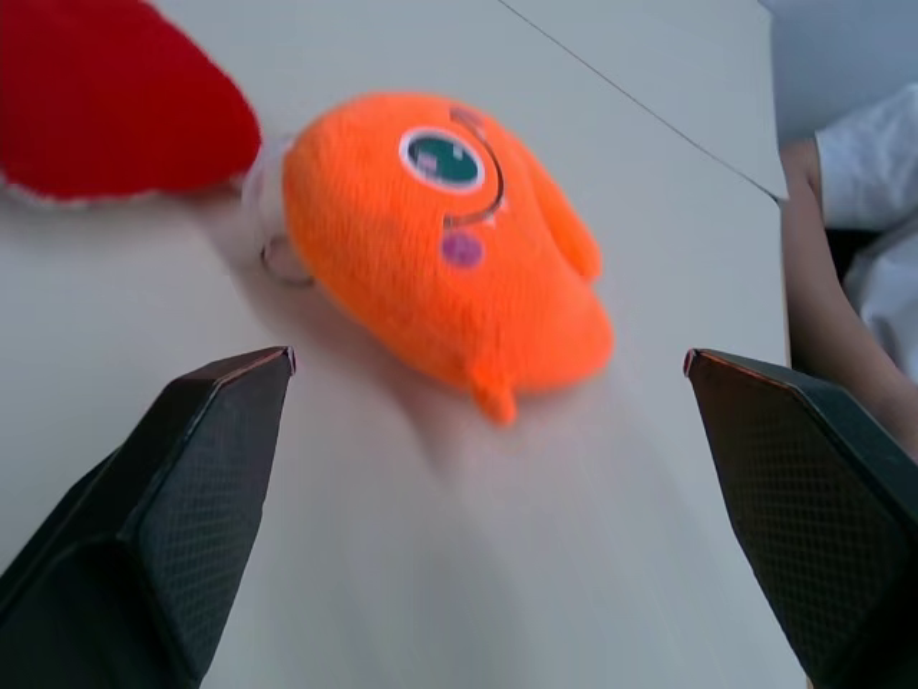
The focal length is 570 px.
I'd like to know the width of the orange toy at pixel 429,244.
102 millimeters
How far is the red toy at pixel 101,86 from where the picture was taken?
141 millimeters
